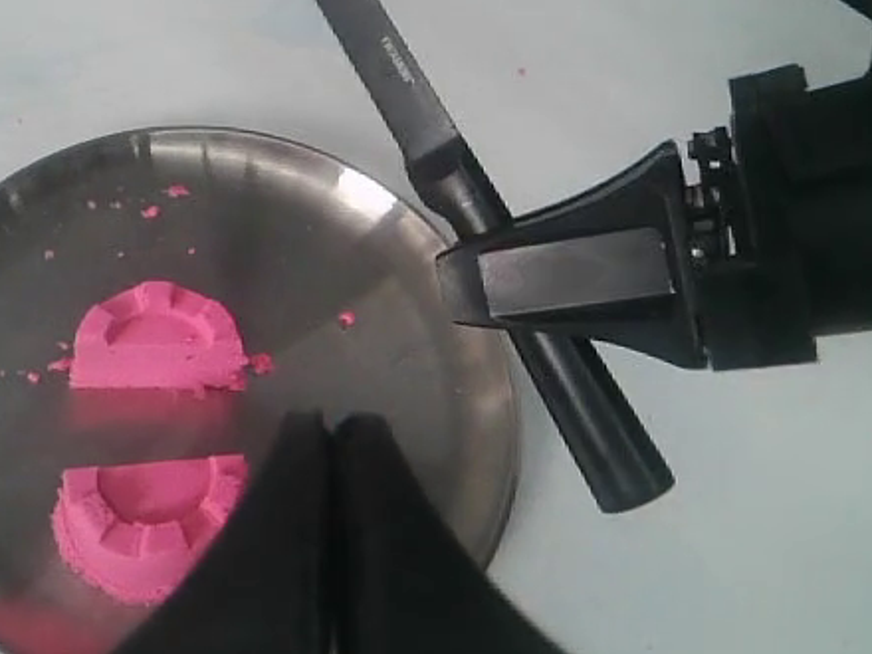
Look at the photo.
* **range to the knife at (621, 462) from gripper tips (millimetres):** 166
* **the plate at (258, 220) from gripper fingertips (millimetres):** 355
